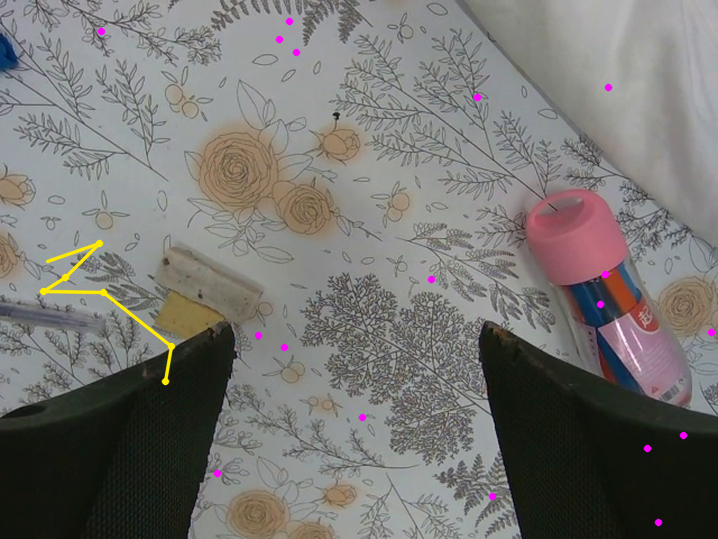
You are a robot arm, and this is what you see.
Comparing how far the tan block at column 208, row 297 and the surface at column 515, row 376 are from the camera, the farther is the tan block at column 208, row 297.
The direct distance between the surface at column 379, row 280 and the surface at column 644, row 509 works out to 19.4 centimetres.
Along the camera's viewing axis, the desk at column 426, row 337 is 26.4 centimetres out.
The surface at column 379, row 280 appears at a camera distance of 25.4 centimetres.
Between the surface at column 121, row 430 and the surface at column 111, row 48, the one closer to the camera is the surface at column 121, row 430.
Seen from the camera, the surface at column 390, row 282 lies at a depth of 25.4 centimetres.
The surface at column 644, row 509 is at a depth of 6.5 centimetres.
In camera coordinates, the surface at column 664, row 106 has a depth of 21.2 centimetres.
